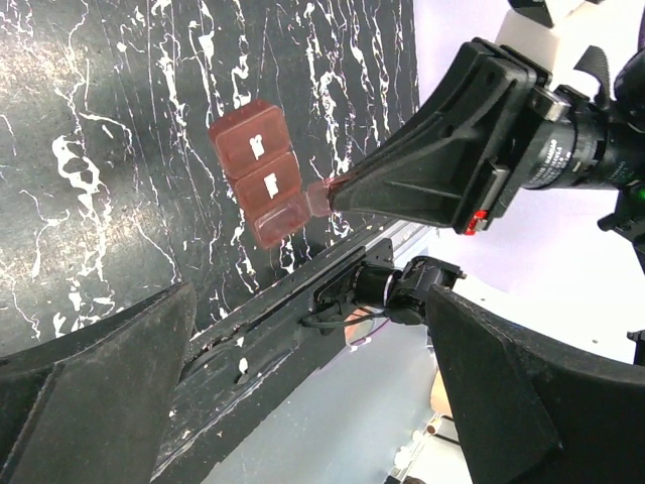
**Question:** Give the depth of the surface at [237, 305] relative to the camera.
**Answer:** Maybe 42.1 cm.

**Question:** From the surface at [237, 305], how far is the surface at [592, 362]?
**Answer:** My estimate is 37.2 cm.

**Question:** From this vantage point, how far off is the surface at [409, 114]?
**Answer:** Roughly 66.3 cm from the viewpoint.

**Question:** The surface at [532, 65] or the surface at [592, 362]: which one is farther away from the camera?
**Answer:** the surface at [532, 65]

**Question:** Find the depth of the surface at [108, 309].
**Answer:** Estimated at 31.5 cm.

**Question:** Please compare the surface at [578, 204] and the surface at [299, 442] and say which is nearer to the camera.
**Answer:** The surface at [299, 442] is nearer.

